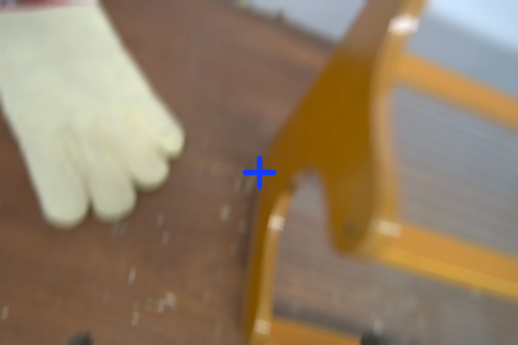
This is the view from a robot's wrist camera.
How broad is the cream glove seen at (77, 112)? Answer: 0.14 meters
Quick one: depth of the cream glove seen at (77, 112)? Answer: 0.28 meters
